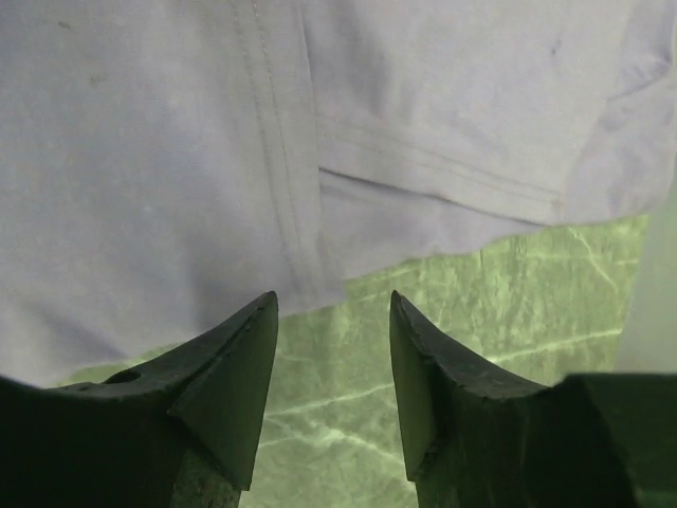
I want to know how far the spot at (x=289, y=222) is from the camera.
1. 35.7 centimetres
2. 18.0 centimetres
2

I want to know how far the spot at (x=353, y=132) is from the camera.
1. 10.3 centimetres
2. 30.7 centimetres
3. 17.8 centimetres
3

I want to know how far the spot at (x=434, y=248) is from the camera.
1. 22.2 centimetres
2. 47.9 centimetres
1

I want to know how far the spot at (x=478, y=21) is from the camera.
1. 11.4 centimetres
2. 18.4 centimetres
2

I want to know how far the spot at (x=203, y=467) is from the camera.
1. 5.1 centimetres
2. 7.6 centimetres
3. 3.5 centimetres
2

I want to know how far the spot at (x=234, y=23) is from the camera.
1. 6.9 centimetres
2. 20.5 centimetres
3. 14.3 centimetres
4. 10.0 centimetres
3

